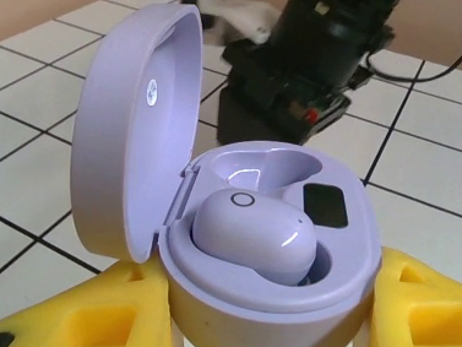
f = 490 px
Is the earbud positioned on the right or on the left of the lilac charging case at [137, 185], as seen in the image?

right

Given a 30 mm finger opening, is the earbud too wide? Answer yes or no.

No

